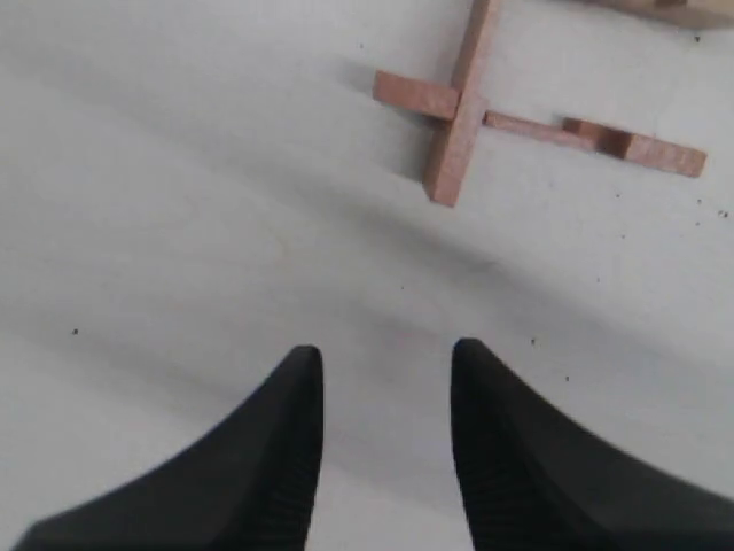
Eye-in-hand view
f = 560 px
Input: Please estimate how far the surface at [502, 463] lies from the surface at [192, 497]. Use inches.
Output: 1.7 in
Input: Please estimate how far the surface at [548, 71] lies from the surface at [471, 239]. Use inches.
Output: 1.8 in
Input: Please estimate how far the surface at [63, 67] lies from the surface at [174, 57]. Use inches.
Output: 1.1 in
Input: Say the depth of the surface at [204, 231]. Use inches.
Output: 6.2 in
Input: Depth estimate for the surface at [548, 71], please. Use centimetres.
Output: 14.3 cm
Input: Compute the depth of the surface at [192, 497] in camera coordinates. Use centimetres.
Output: 6.3 cm
